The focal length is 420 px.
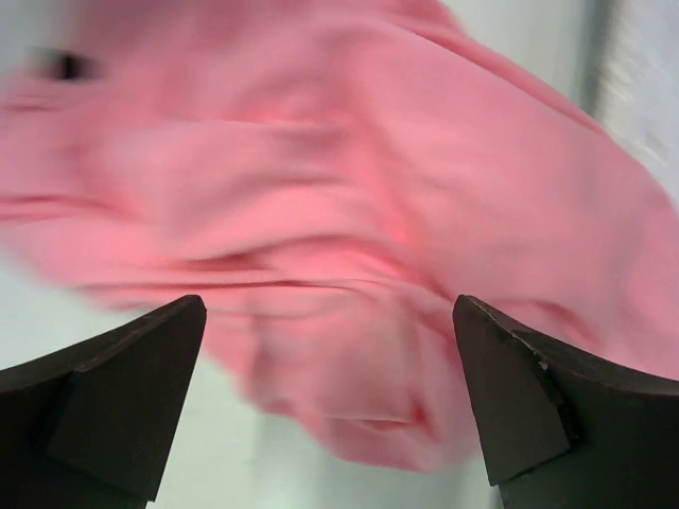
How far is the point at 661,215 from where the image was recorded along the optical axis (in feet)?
0.658

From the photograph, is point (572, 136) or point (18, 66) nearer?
point (572, 136)

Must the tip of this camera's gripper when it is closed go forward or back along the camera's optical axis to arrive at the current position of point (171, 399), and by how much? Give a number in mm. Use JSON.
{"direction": "back", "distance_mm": 27}

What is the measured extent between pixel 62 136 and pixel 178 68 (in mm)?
75

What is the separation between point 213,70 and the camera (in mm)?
197

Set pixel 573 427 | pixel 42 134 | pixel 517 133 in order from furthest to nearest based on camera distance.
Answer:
pixel 42 134
pixel 517 133
pixel 573 427

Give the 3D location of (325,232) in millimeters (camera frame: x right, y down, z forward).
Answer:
(-8, -12, 188)

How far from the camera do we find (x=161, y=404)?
116 mm

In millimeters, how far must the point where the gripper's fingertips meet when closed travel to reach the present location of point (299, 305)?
54

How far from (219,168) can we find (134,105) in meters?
0.096

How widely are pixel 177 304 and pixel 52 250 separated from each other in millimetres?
119

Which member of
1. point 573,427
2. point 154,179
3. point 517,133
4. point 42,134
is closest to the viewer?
point 573,427

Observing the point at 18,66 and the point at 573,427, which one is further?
the point at 18,66

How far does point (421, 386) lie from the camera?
0.652ft

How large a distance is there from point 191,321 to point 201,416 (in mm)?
140

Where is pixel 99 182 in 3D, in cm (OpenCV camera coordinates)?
(-12.9, -4.1, 21.8)

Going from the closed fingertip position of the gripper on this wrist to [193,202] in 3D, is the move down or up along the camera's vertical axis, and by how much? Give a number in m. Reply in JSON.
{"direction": "up", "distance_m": 0.040}

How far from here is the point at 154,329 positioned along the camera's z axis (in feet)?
0.369

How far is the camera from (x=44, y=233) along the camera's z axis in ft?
0.678

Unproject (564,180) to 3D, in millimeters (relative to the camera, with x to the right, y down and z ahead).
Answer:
(102, -36, 188)

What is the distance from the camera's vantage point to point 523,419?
0.092 metres

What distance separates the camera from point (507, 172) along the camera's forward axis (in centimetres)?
18.6

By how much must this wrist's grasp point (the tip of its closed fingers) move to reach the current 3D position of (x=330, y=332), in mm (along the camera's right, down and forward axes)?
(0, 19, 55)

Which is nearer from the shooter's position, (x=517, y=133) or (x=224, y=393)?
(x=517, y=133)

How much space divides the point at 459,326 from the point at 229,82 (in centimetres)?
15.0

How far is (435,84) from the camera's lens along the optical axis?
0.185m

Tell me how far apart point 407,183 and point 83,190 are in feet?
0.550
